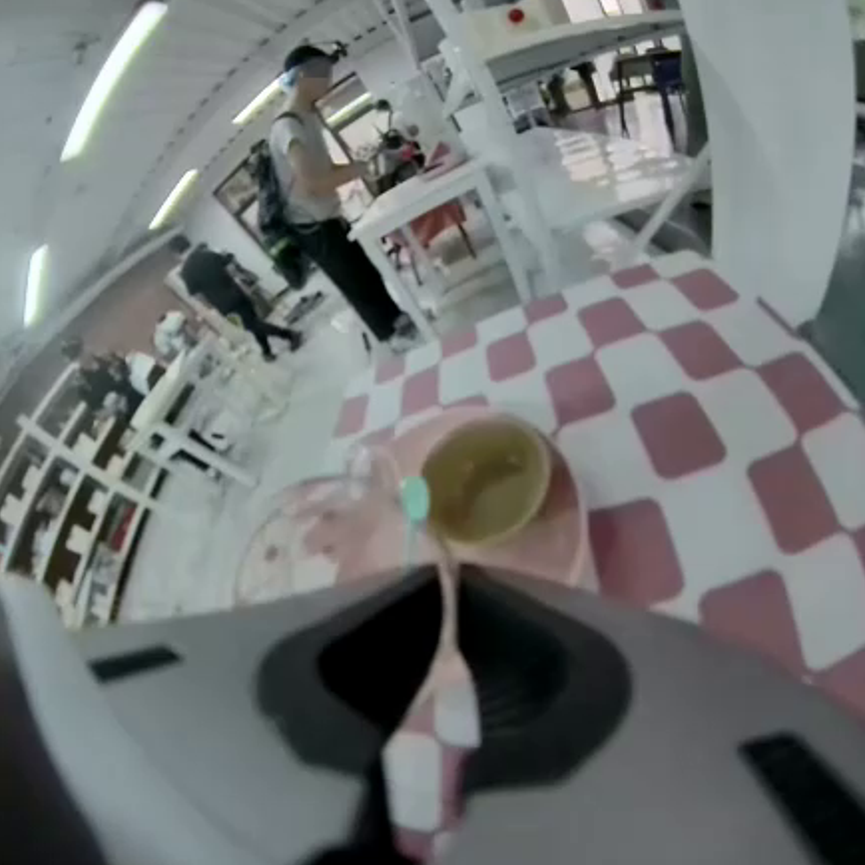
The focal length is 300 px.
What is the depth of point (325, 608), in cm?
6.7
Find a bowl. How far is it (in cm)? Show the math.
Location: (489, 473)
Opposite edges: (477, 420), (501, 541)
Size in the image = sqrt((501 - 477)**2 + (541 - 420)**2) = 123 px
Physical size ~ 11.2 cm
Distance from the camera = focal length * physical size / size in the image = 300 * 11.2 / 123 = 27.3 cm
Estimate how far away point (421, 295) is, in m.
2.17
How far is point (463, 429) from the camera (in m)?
0.28
